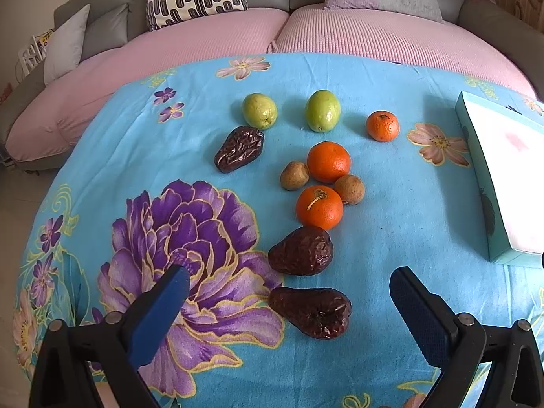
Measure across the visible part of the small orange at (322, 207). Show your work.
Actual size ~ 3.5 cm
Opposite edges: (297, 201), (342, 212)
Size in pixels = sqrt((342 - 297)**2 + (212 - 201)**2) = 46 px
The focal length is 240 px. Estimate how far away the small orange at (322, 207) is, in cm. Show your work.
Depth = focal length * actual size / size in pixels = 240 * 3.5 / 46 = 18.3 cm
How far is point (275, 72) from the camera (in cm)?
33.0
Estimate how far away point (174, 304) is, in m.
0.089
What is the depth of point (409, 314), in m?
0.085
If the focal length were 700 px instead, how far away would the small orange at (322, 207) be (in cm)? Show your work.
Depth = focal length * actual size / size in pixels = 700 * 3.5 / 46 = 53.3 cm
